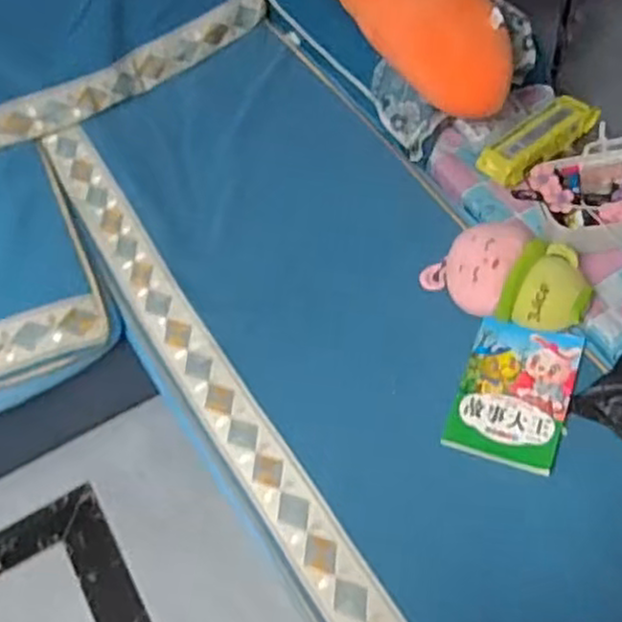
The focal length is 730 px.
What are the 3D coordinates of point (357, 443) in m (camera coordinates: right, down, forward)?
(0.081, 0.221, 1.217)

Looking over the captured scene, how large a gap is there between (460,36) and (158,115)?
71.4 cm

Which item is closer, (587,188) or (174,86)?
(587,188)

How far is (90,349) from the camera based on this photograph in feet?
4.719

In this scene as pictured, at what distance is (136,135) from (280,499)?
2.899 feet

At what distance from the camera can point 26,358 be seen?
136.6 cm

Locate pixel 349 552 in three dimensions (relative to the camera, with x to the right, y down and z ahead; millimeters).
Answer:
(59, 356, 1075)

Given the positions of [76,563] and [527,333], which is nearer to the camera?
[527,333]

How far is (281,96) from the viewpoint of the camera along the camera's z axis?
161.2 centimetres

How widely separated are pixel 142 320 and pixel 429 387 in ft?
1.816

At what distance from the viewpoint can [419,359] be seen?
126.1cm

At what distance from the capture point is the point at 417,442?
1.189 m

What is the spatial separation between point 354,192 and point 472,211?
23.9 centimetres

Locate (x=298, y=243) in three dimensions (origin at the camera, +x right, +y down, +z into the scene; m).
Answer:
(-0.020, -0.130, 1.444)

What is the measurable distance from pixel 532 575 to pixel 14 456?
3.725 feet

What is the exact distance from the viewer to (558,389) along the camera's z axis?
3.822 ft

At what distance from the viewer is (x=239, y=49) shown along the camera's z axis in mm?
1713

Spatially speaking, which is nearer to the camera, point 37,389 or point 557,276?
point 557,276

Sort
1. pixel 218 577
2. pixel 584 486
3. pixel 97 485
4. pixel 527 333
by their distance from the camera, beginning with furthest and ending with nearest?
pixel 97 485 > pixel 218 577 > pixel 527 333 > pixel 584 486

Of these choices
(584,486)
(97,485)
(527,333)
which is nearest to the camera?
(584,486)

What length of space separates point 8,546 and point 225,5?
4.152ft

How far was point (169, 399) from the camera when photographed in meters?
1.379

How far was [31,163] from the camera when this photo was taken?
1605mm
